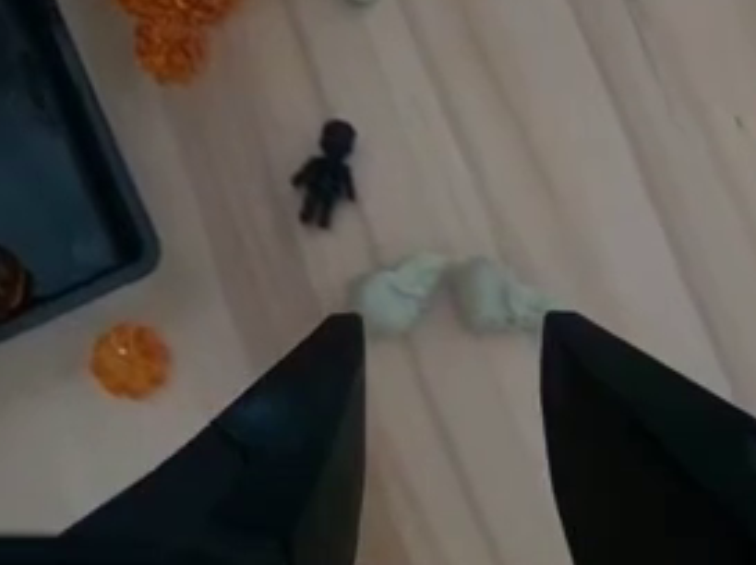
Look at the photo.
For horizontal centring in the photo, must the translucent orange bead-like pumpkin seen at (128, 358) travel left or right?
Right
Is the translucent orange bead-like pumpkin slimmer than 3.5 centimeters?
Yes
